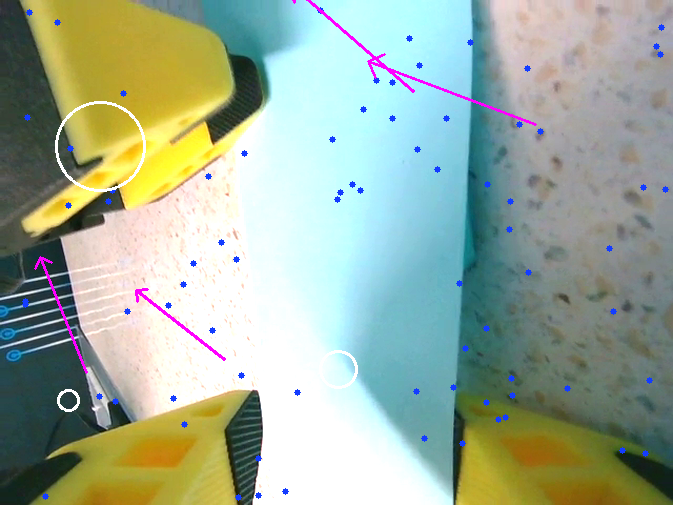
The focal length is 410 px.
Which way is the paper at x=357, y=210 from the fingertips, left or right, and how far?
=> right by 0.4 centimetres
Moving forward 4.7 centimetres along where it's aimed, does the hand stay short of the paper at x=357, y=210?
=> no
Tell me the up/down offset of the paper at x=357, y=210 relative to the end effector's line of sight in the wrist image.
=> up by 3.6 centimetres
